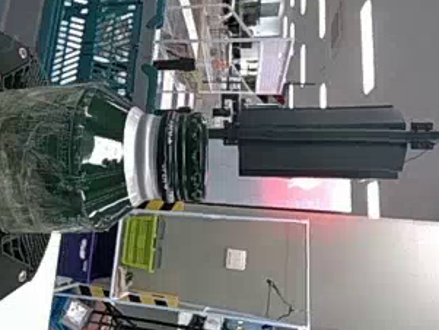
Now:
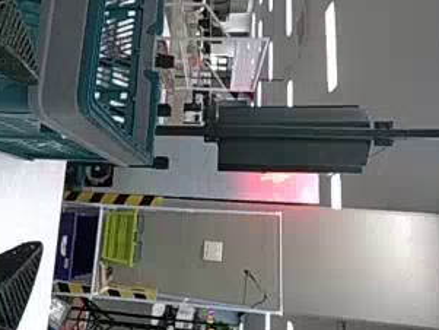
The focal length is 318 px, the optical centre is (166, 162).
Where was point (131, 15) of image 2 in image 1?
[131, 9]
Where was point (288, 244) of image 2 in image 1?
[316, 255]
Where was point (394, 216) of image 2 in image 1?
[438, 228]
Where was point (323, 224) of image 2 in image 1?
[356, 234]
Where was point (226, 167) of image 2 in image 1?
[249, 171]
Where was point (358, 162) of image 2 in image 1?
[393, 168]
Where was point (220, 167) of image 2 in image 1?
[242, 171]
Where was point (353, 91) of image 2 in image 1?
[392, 92]
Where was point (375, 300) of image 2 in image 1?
[417, 320]
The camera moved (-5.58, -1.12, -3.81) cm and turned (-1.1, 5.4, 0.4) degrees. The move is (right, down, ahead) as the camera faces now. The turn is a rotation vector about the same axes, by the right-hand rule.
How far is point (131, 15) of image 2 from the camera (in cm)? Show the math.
In image 1: (131, 9)
Lens distortion: small
With the camera's turn undone = (131, 9) rotated by (1.1, -5.4, -0.4) degrees = (99, -1)
Disparity in x = 99 − 131 = -32 px
Pixels from centre = 99 − 166 = -67 px
Depth = (focal length × move right − pixels from centre × move ahead) / disparity = (318 × (-5.58) − (-67) × (-3.81)) / (-32) = (-1774.44 − 255.27) / (-32) = -2029.71 / (-32) = 63.4 cm
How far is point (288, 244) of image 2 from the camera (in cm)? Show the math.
In image 1: (316, 255)
Lens distortion: small
With the camera's turn undone = (316, 255) rotated by (1.1, -5.4, -0.4) degrees = (281, 244)
Disparity in x = 281 − 288 = -7 px, too small to triangulate
Depth by eye ≈ 209.8 cm
